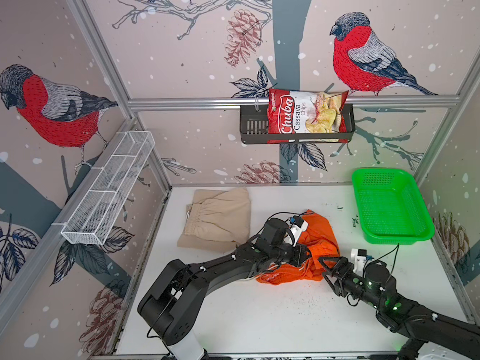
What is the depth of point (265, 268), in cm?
68.7
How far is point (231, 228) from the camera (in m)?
1.036
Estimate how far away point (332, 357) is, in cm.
78.0
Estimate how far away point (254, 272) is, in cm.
65.4
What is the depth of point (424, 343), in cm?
65.4
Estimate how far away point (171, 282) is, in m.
0.480
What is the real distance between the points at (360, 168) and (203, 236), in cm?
75.6
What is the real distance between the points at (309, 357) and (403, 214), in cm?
70.3
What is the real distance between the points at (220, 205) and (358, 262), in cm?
61.9
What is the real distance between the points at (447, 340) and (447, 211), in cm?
66.9
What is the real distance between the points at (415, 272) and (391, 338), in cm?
26.6
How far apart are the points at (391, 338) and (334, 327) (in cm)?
17.4
